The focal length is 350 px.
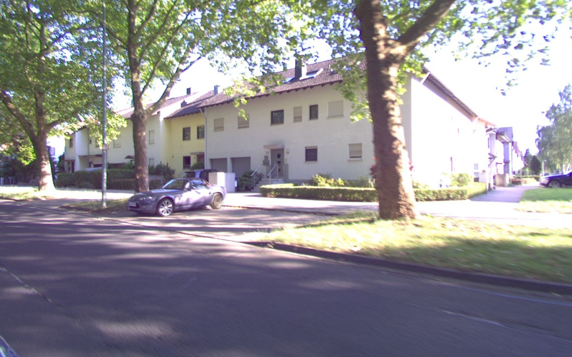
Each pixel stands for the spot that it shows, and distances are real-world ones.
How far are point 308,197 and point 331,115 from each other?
7.26 m

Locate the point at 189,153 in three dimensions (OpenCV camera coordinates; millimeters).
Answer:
(-9269, -2357, 32562)

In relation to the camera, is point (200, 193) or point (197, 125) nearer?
point (200, 193)

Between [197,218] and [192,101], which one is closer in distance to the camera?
[197,218]

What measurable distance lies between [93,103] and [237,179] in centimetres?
1102

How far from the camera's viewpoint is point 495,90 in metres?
9.97

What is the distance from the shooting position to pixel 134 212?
1160cm

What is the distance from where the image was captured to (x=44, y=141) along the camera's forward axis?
71.2 feet

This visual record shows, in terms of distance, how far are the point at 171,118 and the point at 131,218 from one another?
23.2 metres

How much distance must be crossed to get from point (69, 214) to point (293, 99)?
15.4m

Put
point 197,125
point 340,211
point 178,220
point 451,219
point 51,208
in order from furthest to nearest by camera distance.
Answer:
point 197,125
point 51,208
point 340,211
point 178,220
point 451,219

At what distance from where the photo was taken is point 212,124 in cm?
2848

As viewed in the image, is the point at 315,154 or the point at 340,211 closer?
the point at 340,211

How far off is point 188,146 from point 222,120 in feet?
21.1

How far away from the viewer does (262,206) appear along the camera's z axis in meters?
14.3

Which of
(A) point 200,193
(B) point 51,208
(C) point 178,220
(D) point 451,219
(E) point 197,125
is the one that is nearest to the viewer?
(D) point 451,219

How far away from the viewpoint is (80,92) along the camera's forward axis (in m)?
20.7

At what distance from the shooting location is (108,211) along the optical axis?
12640mm

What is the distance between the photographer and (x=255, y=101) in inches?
1012

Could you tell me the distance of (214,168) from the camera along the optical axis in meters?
28.8

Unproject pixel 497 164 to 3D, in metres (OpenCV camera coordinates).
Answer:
(28.36, -1.92, 47.96)

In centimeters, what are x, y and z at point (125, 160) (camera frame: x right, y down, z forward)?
(-1762, -190, 3708)

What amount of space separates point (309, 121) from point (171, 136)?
17.1 metres
